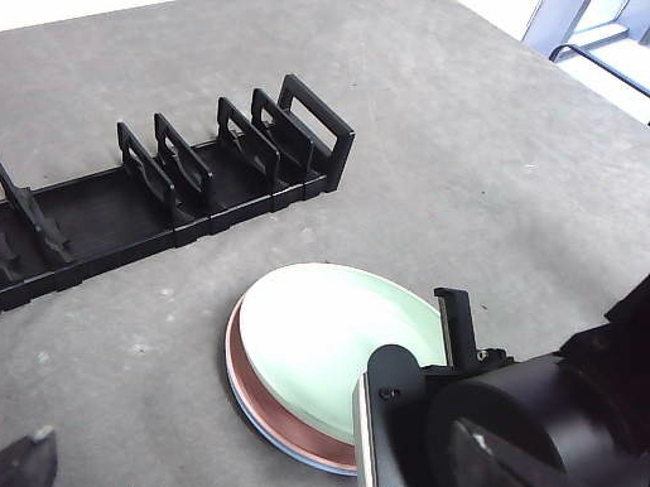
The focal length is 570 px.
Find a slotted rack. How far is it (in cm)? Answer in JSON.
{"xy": [131, 203], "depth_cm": 59.3}
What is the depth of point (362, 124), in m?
0.76
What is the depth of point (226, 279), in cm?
55.9
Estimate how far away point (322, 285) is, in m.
0.54
